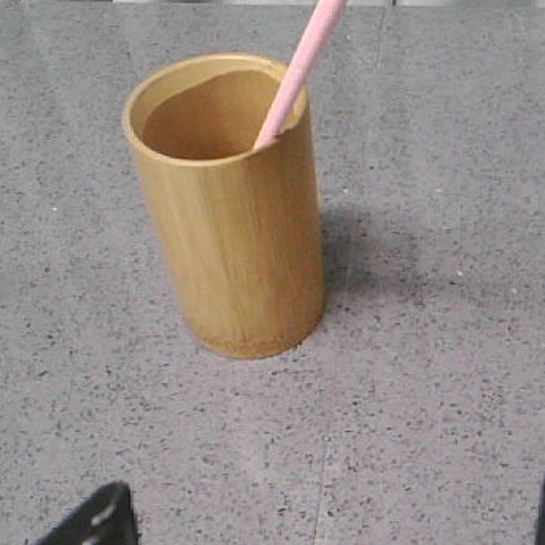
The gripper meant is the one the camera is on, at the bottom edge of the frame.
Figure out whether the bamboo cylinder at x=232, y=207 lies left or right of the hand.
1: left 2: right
1
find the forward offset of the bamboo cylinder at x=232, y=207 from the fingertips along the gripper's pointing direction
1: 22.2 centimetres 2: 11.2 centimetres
1
